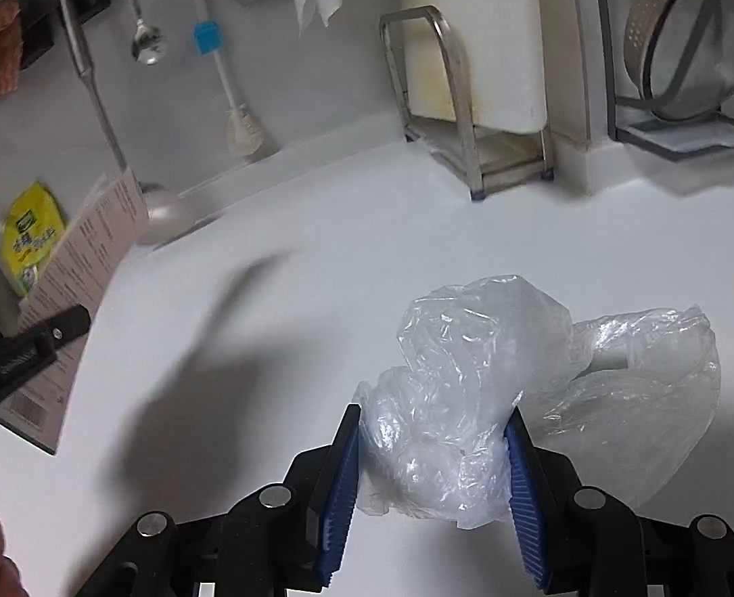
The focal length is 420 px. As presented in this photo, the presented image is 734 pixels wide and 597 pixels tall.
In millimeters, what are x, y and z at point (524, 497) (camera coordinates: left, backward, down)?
(-33, -77, 43)

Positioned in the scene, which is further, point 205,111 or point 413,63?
point 205,111

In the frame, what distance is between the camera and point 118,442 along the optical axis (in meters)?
0.246

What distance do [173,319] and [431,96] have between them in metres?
0.315

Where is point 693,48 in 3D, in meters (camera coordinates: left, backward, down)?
(-0.193, -0.163, -0.164)

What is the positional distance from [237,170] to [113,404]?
32.8cm

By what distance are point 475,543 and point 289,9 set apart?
20.49 inches

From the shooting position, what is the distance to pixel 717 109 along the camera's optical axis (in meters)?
0.253

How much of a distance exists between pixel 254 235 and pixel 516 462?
375mm

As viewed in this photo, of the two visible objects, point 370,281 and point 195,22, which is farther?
point 195,22

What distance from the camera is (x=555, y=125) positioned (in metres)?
0.304

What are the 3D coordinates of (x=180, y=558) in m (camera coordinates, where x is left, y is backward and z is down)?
(0.039, -0.065, 0.050)

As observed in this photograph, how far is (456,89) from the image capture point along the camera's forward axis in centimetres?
27.8

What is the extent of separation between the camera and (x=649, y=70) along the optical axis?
201 millimetres

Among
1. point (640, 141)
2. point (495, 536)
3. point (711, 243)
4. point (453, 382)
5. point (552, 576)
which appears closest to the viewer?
point (552, 576)

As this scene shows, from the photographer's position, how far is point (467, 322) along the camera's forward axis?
0.118 metres

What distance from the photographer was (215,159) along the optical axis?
0.489m

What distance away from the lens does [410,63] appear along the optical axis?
403 millimetres

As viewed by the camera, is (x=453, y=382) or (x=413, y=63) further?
(x=413, y=63)

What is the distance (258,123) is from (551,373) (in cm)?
47.6

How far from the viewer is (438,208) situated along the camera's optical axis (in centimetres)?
34.7

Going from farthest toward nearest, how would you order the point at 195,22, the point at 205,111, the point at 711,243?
the point at 205,111, the point at 195,22, the point at 711,243

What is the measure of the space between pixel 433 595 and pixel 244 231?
0.392 m
